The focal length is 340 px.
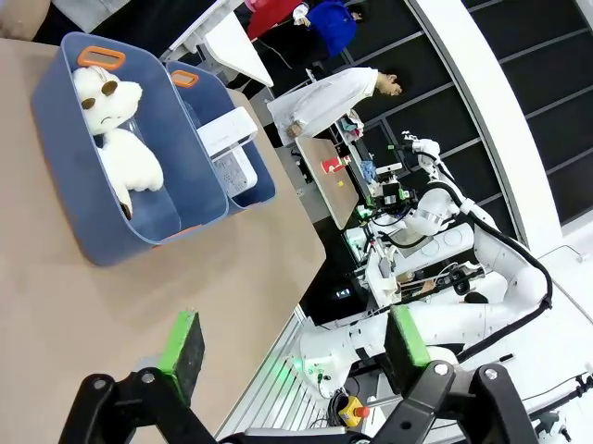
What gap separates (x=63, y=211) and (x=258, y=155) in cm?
40.3

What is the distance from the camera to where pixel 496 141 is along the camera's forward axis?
3.698m

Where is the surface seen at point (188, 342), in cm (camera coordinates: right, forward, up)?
(-4.2, 12.1, -4.5)

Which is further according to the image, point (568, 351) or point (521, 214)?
point (521, 214)

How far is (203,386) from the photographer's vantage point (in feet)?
1.282

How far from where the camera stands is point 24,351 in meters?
0.211

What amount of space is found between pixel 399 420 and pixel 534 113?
4.779 m

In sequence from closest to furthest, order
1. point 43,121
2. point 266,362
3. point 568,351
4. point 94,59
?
point 43,121 → point 94,59 → point 266,362 → point 568,351

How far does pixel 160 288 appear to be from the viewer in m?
0.405

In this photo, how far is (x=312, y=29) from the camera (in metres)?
2.586

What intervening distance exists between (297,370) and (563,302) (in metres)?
3.556

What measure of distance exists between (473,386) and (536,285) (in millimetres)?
795

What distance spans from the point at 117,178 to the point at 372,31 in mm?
4518

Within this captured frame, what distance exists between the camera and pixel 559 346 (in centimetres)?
238.0

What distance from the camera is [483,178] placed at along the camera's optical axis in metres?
4.035

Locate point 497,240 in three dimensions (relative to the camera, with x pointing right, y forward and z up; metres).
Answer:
(0.550, 0.808, -0.036)

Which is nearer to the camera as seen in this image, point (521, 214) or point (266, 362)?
point (266, 362)

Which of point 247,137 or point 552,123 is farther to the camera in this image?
point 552,123

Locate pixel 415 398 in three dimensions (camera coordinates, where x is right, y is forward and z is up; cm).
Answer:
(3.5, 8.6, -5.0)

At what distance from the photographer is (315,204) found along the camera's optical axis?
9.112ft

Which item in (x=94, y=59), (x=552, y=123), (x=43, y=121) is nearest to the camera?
(x=43, y=121)

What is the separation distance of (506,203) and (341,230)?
3282 mm

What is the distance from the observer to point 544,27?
9.859 ft
